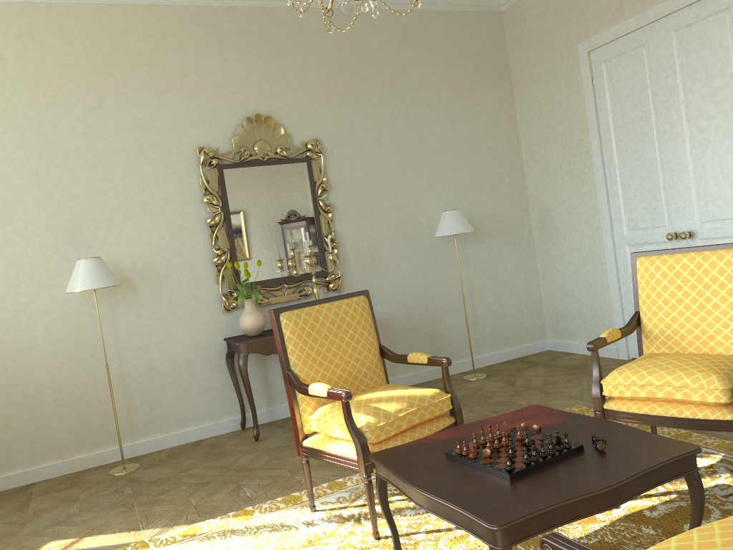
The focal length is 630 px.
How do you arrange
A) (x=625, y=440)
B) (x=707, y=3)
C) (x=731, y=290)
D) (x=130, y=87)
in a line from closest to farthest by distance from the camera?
1. (x=625, y=440)
2. (x=731, y=290)
3. (x=707, y=3)
4. (x=130, y=87)

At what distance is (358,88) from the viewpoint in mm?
5768

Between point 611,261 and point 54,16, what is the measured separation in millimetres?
4939

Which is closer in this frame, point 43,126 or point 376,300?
point 43,126

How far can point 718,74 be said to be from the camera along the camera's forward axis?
14.8 ft

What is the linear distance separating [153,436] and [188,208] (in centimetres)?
182

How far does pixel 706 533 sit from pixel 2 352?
461 centimetres

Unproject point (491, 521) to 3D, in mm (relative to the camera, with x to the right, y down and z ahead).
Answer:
(365, 720, 1853)

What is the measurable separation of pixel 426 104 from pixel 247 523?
419 centimetres

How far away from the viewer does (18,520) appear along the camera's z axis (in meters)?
3.88

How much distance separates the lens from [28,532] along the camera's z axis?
3.66 meters

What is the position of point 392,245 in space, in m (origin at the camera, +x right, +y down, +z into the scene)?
(0.24, -0.28, 5.88)

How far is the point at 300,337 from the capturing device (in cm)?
333

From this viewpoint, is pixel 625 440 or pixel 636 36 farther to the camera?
pixel 636 36

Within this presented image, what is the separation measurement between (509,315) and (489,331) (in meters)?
0.28

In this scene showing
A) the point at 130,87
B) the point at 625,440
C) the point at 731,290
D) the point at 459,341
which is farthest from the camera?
the point at 459,341

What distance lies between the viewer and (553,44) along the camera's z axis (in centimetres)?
588

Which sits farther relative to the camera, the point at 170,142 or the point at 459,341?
the point at 459,341

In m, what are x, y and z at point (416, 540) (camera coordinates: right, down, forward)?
(0.23, 1.19, 2.84)

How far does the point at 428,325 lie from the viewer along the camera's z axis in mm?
6019

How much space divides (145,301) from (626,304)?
4.06m

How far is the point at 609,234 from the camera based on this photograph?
5.60 m
